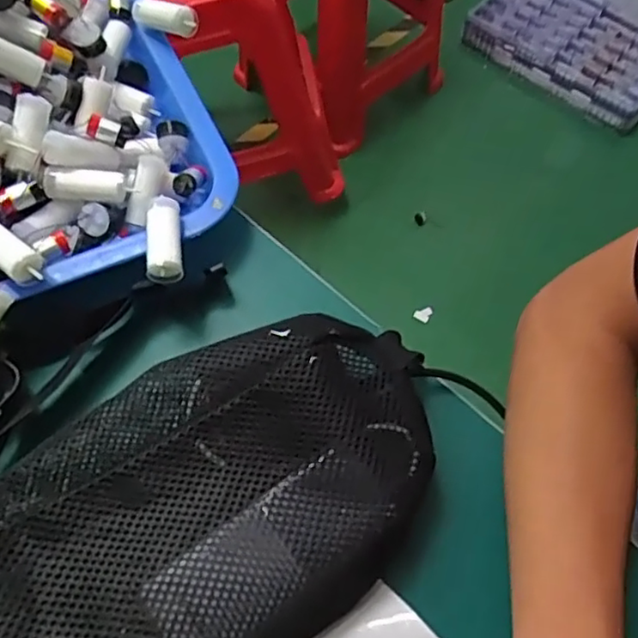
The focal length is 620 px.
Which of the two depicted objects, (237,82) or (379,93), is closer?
(379,93)

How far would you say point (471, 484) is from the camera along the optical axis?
0.358 m

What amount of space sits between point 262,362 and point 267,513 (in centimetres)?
7.8

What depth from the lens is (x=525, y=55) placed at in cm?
154.0

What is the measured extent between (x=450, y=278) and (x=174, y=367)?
3.976 ft

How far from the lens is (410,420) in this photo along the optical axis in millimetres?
339

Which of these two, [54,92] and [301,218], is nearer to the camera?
[54,92]

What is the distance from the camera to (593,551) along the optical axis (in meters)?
0.316

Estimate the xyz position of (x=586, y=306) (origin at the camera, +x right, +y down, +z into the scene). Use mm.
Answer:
(153, -7, 349)

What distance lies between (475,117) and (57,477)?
144.4 centimetres

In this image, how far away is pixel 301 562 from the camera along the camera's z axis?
308 mm

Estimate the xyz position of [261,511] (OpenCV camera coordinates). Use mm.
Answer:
(-29, 98, 316)

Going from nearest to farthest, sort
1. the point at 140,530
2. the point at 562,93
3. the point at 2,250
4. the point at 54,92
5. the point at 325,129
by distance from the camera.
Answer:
the point at 140,530, the point at 2,250, the point at 54,92, the point at 325,129, the point at 562,93

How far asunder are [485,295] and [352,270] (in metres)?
0.333

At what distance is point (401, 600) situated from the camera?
335mm

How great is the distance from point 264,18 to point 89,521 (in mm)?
933

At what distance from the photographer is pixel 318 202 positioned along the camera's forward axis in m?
1.382

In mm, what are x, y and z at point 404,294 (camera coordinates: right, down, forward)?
(205, -57, 1487)

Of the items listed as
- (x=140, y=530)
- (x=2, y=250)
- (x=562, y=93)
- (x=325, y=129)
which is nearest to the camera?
(x=140, y=530)

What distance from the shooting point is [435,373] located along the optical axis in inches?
15.41

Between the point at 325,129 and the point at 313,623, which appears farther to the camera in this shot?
the point at 325,129

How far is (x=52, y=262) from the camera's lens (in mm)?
398

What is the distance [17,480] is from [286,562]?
0.138 meters
